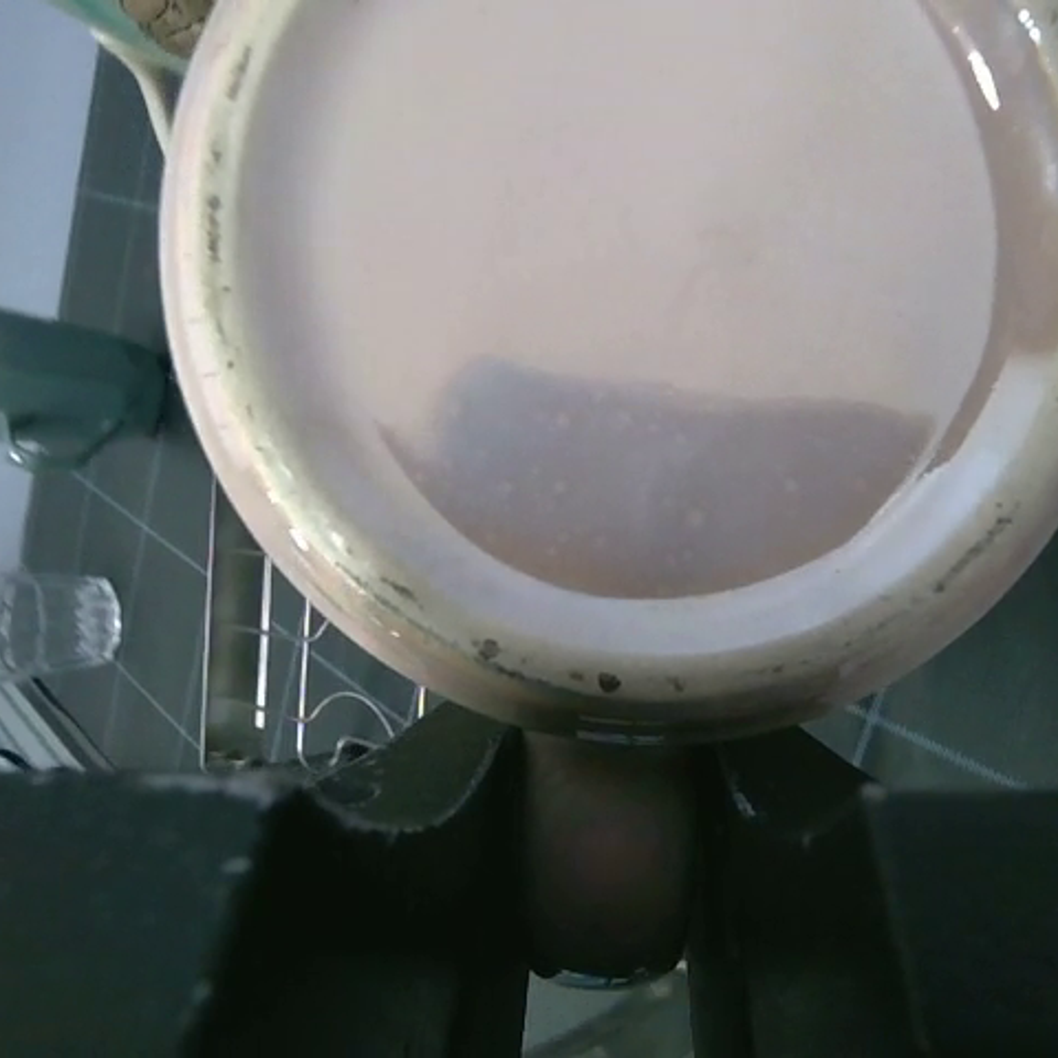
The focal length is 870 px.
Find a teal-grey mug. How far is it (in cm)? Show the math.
Position in the image: (47, 386)
Edge pixels: (29, 467), (63, 321)
Size in pixels = sqrt((63 - 29)^2 + (467 - 321)^2) = 150 px
True size: about 9.6 cm
Depth = focal length * true size / size in pixels = 870 * 9.6 / 150 = 55.7 cm
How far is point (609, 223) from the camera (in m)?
0.075
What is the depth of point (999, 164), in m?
0.075
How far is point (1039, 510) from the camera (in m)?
0.073
